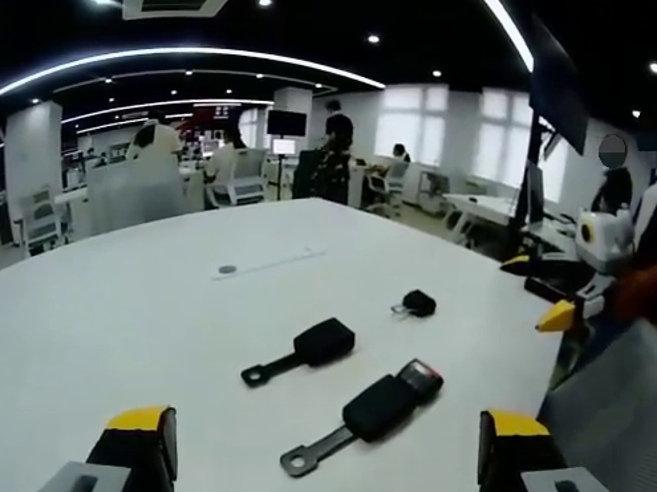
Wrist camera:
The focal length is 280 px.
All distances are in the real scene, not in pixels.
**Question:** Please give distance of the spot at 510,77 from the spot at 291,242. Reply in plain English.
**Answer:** approx 4.509 meters

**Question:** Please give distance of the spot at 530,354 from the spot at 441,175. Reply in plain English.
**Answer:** approx 4.517 meters

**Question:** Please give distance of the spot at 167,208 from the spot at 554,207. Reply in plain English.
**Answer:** approx 4.207 meters

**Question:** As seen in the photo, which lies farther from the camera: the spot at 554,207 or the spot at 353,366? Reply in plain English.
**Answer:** The spot at 554,207 is deeper.

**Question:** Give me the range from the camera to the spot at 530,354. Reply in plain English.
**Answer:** The spot at 530,354 sits about 0.365 meters away.

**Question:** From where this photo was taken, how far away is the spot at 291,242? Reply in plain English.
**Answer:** 0.781 meters or so.

